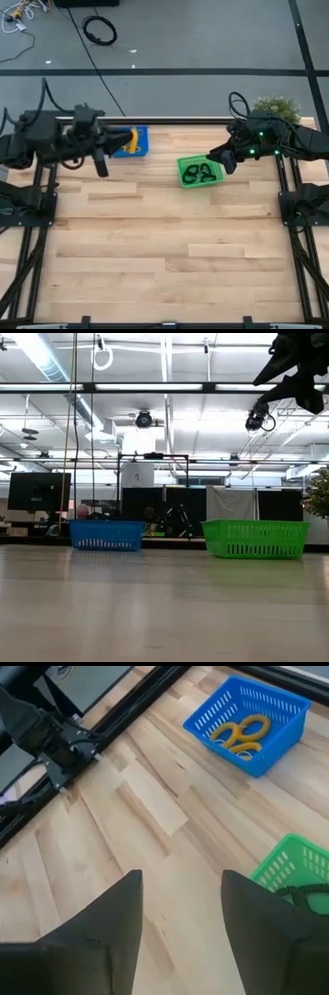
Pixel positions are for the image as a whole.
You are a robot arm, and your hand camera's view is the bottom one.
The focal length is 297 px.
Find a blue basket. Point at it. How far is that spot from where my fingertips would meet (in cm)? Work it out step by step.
Where the fingertips would meet: pixel (185, 882), depth ~ 10.9 cm
Blue basket: pixel (282, 707), depth ~ 41.4 cm
Ahead = object depth - fingertip depth = 41.4 - 10.9 = 30.5 cm
Right of the fingertips ~ 16.7 cm
Down from the fingertips ~ -19.4 cm
Distance = sqrt(ahead**2 + right**2 + down**2) = sqrt(30.5**2 + 16.7**2 + (-19.4)**2) = 39.8 cm
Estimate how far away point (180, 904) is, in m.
0.398
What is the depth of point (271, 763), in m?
0.412
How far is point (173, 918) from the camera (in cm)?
39.4
